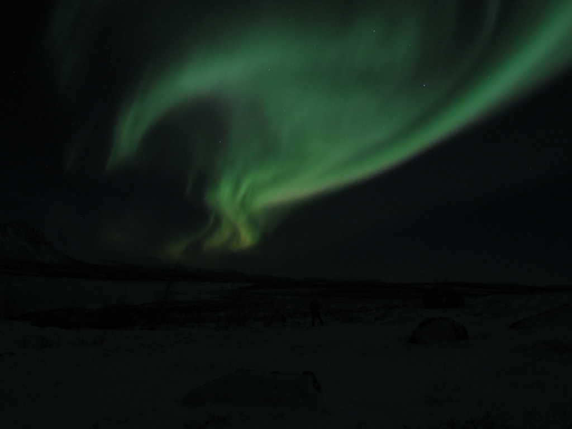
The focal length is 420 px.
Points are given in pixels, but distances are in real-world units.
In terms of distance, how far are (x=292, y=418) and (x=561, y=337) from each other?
8.66 metres

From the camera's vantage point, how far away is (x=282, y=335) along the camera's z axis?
17.9 meters

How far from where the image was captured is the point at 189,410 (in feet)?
26.2

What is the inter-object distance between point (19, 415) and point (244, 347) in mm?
8147

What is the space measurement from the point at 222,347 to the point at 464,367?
8426mm

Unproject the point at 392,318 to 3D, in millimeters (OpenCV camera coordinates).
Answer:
(6613, 6405, 25922)

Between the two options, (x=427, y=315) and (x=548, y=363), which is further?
(x=427, y=315)

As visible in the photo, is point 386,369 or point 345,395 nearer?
point 345,395

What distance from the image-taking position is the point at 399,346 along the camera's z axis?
14531mm

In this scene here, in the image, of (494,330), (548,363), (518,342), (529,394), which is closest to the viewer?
(529,394)

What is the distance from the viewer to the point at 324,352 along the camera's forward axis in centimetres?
1398

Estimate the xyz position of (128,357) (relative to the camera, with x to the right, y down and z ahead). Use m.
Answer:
(-5.18, 4.68, 13.76)

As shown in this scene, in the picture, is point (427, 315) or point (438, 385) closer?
point (438, 385)

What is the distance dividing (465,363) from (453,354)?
127 centimetres

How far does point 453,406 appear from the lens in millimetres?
7633

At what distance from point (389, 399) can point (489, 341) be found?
7359 mm

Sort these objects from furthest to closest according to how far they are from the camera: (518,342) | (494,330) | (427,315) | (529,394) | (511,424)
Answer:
1. (427,315)
2. (494,330)
3. (518,342)
4. (529,394)
5. (511,424)

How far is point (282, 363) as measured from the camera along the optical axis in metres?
12.4

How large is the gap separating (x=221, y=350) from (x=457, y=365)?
7.78 meters

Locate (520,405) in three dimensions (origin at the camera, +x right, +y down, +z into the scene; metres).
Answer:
(4.06, 3.31, 7.26)

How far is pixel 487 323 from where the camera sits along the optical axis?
20.2 m

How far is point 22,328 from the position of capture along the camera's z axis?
21641 mm

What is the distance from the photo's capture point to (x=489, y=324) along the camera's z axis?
63.8 feet
